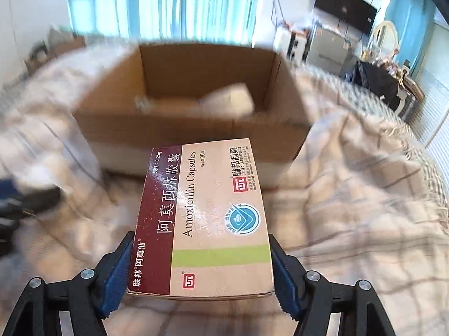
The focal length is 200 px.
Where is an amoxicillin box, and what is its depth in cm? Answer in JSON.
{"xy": [204, 221], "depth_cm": 10.1}
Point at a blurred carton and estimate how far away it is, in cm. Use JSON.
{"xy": [195, 119], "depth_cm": 14.4}
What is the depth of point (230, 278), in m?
0.081
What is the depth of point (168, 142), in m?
0.168
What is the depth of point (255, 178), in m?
0.112
